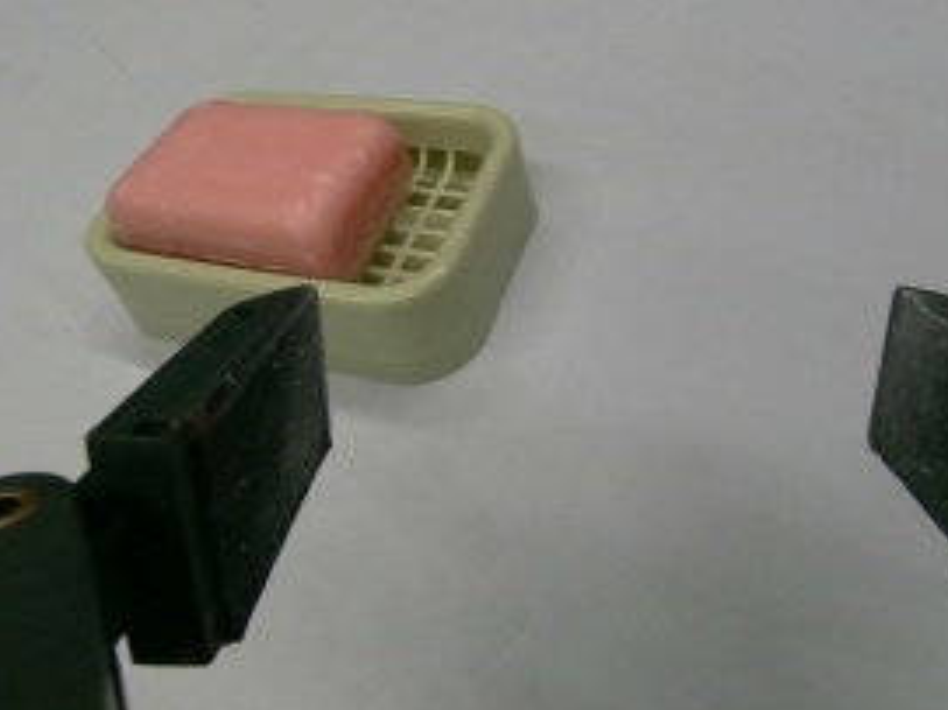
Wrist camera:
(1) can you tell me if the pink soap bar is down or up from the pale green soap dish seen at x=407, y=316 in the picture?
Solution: up
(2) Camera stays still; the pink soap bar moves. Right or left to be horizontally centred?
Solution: right
